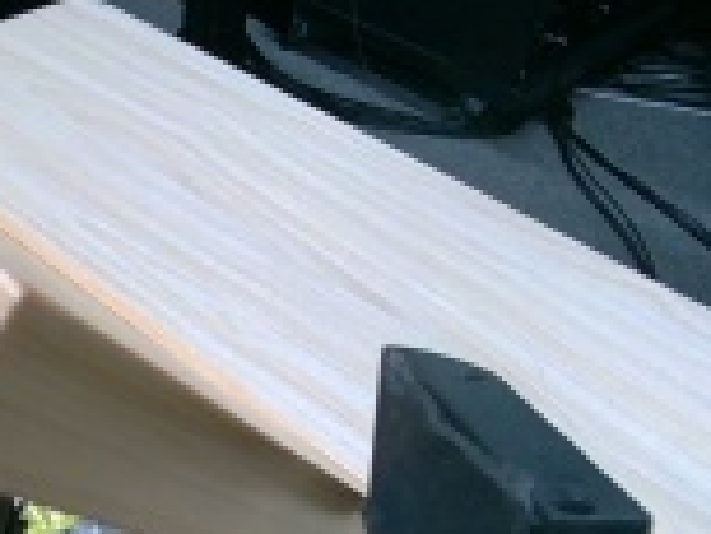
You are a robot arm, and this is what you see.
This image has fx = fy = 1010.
Q1. dist the spot at (x=620, y=383) to the spot at (x=620, y=299), in inches?
A1. 2.4

Q2. dist the spot at (x=690, y=313) to the spot at (x=188, y=188), in inches?
A2. 9.5

Q3. dist the spot at (x=657, y=225) to the spot at (x=39, y=109), in inches?
A3. 55.6

Q4. How far into the scene is the spot at (x=690, y=313), counting from the camera, in inches?
A4. 20.0

Q5. Depth of the spot at (x=39, y=109) from the viewer, in inches?
A5. 21.8

